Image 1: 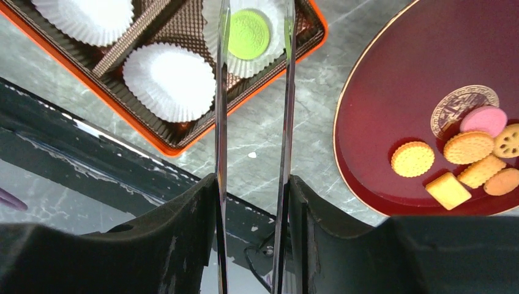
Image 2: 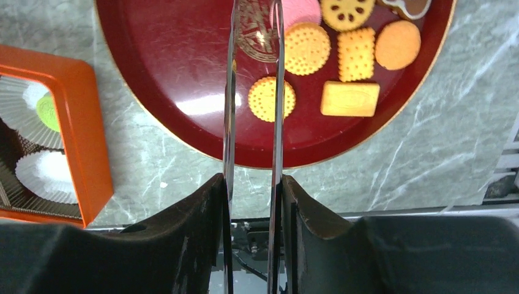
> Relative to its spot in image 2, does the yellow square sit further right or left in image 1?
right
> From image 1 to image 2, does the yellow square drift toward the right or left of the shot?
left
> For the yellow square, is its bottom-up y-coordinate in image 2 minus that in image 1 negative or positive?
positive
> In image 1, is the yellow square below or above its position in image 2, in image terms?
below
